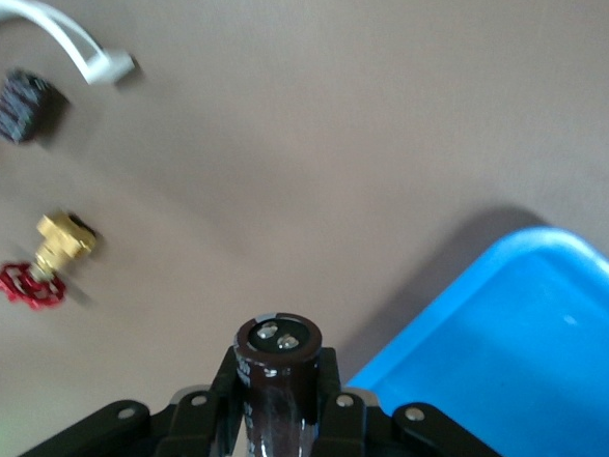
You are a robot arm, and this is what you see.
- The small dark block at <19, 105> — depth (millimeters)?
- Around 282 millimeters
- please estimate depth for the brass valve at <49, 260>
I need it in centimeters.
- Around 31.4 centimeters
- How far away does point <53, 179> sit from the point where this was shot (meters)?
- Around 0.324 meters
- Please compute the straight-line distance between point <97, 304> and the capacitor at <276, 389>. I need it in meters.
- Around 0.283 meters
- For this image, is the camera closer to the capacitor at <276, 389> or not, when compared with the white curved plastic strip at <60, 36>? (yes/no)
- Yes
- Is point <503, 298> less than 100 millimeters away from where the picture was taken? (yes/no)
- No
